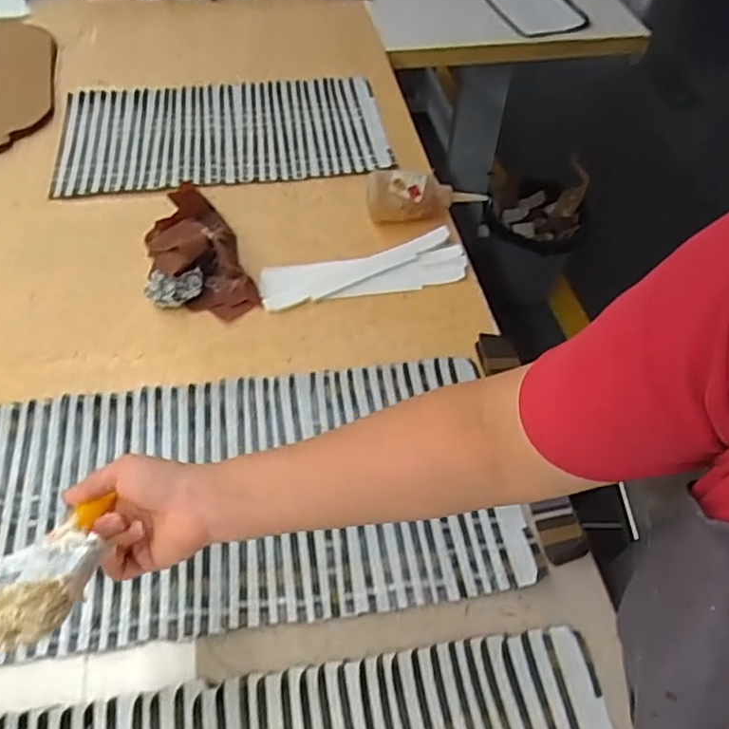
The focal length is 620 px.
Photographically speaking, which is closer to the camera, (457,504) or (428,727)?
(457,504)

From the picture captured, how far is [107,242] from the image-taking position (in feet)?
2.653

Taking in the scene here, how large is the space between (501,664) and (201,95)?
0.927 metres

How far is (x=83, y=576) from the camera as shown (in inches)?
14.27

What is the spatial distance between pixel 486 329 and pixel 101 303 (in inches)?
18.38

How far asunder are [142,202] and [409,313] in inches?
15.85

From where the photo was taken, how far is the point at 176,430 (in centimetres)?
64.9

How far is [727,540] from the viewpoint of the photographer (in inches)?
9.45

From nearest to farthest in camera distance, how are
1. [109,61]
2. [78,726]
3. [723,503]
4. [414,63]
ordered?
[723,503] < [78,726] < [414,63] < [109,61]

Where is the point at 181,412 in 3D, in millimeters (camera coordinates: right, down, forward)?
(-195, 51, 661)

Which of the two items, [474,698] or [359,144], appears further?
[359,144]

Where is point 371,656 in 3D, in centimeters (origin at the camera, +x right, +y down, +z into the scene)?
(0.6, 24.4, 51.5)

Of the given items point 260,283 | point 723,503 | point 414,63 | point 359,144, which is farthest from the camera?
point 414,63

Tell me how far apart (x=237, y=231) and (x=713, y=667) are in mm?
720

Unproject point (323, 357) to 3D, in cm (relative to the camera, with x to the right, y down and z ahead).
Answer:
(-4.7, -0.8, 70.5)

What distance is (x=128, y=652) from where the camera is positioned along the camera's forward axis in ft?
1.705

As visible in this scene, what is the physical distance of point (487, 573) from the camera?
1.831ft

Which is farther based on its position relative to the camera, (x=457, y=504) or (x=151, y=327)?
(x=151, y=327)

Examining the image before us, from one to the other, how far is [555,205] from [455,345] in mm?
1017

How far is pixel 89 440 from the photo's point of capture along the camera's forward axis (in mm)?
637

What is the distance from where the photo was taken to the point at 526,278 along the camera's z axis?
5.177 ft

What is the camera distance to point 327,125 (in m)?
0.968

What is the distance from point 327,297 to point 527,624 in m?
0.424
